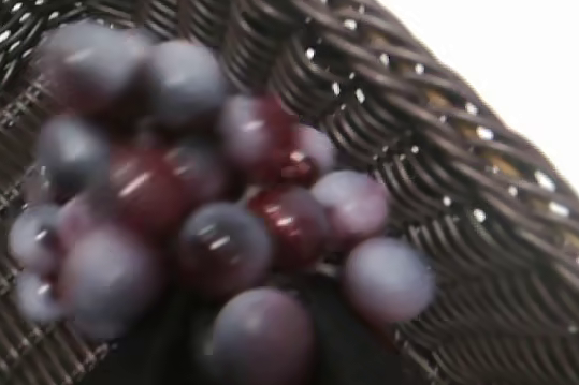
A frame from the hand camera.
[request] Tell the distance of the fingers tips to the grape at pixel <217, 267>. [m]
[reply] Looks like 0.030 meters.
